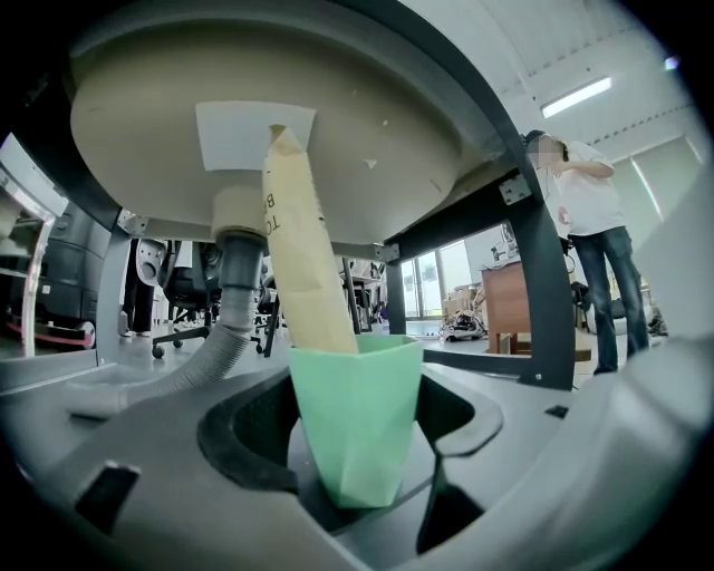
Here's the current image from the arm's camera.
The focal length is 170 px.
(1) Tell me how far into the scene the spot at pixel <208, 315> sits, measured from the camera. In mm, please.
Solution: 771
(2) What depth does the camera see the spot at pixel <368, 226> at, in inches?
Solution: 9.1
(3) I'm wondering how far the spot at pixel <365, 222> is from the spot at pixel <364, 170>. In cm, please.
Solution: 8.6
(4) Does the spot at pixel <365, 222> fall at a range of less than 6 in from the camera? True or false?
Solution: false
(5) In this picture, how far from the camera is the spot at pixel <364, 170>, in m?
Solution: 0.135
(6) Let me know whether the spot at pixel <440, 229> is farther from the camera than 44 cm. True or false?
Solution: false
